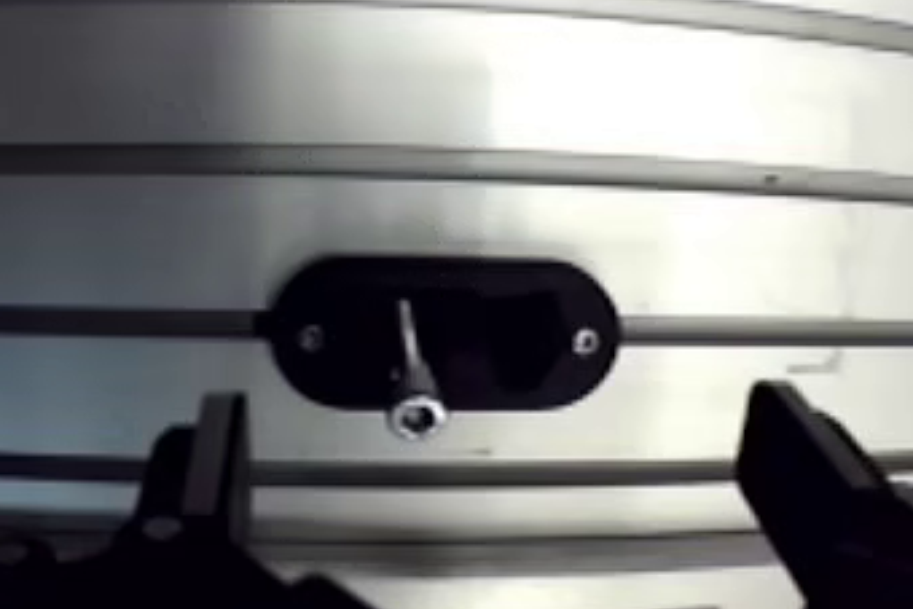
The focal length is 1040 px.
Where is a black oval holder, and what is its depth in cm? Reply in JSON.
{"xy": [503, 336], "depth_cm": 29.6}
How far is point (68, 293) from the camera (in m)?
0.303
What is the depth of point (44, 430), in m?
0.317
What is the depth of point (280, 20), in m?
0.281
